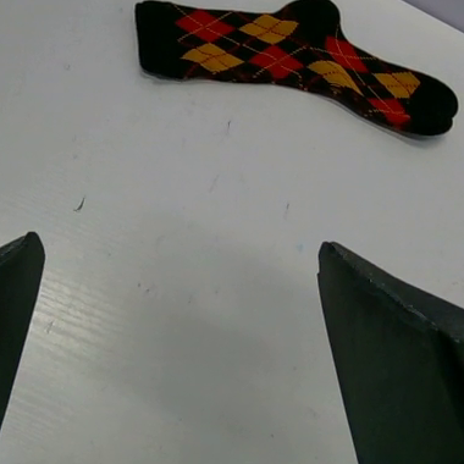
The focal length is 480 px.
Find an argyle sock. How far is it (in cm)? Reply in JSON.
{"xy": [296, 47], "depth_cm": 45.1}
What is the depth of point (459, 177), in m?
0.460
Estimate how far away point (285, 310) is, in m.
0.360
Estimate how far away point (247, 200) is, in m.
0.388
